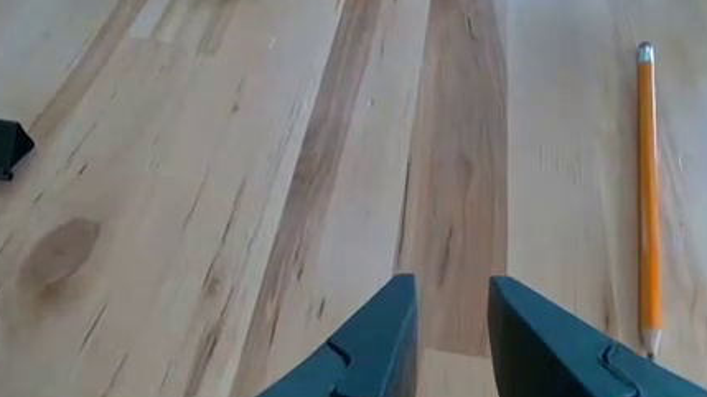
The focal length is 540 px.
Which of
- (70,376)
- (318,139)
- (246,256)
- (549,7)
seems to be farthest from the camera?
(549,7)

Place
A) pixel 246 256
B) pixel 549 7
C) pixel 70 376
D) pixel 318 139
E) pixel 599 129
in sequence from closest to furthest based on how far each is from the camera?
pixel 70 376, pixel 246 256, pixel 318 139, pixel 599 129, pixel 549 7

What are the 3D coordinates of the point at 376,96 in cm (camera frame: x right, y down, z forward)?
(1.1, -4.6, 24.4)

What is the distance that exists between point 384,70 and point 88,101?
0.411 ft

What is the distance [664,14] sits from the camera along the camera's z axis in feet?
1.032

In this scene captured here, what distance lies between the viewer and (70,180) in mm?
201

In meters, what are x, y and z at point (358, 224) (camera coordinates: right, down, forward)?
(0.003, 0.010, 0.204)

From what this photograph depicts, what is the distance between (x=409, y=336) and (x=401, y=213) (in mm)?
132

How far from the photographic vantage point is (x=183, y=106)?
0.227 meters

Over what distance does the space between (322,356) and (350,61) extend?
0.203 meters

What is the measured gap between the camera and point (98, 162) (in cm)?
20.7

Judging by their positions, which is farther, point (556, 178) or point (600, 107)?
point (600, 107)

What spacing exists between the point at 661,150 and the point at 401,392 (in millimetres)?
232

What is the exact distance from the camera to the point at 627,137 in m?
0.249

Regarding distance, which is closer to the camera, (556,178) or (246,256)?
(246,256)

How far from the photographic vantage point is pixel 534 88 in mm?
261

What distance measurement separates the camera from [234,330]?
0.578 ft

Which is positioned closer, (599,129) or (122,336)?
(122,336)

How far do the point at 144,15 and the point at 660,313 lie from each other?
10.03 inches

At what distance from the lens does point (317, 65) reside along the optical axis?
0.251m

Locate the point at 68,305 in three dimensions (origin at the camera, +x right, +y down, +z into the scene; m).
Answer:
(-0.088, 0.033, 0.175)

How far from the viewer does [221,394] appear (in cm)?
16.4

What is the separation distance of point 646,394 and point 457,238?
14.9 centimetres
